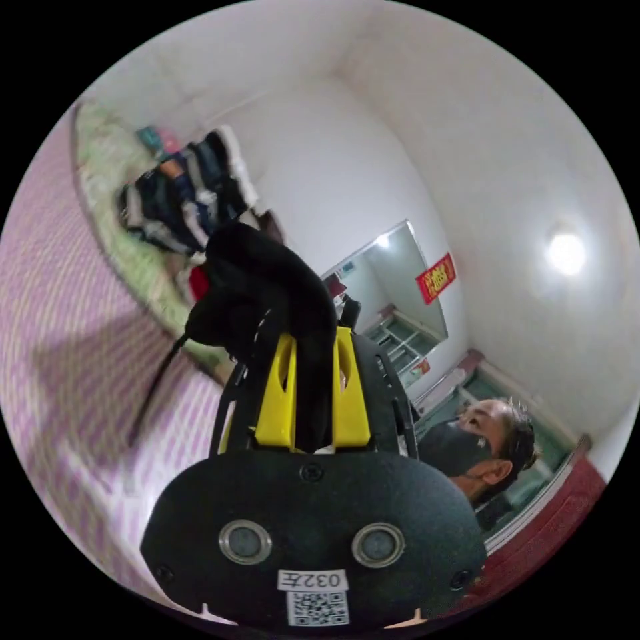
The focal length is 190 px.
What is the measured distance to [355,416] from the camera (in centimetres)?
6.9

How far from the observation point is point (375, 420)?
0.067 metres

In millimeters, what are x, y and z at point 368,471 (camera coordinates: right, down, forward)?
(14, 43, 45)

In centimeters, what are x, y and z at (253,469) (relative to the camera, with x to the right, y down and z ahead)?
(-2.1, 4.3, 4.5)

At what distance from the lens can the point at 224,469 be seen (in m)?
0.044

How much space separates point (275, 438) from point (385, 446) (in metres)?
0.040

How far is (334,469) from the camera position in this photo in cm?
4.6

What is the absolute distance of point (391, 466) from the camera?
0.046 m

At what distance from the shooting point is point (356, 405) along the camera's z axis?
0.073 meters

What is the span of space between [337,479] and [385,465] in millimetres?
15

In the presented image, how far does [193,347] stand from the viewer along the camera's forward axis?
501mm

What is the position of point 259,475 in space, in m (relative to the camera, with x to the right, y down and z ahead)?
(-0.019, 0.044, 0.044)

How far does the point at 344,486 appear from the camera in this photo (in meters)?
0.042

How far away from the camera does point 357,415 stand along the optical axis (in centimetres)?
6.9
